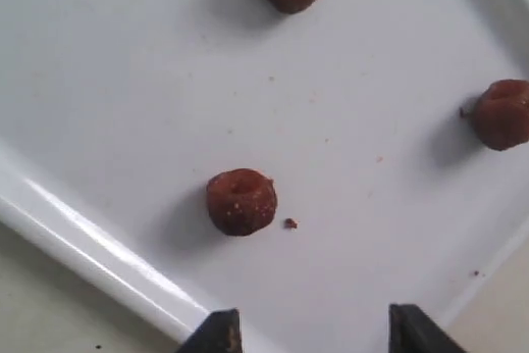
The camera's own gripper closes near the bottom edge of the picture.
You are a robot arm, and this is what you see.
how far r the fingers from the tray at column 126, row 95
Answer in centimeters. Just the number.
10.8
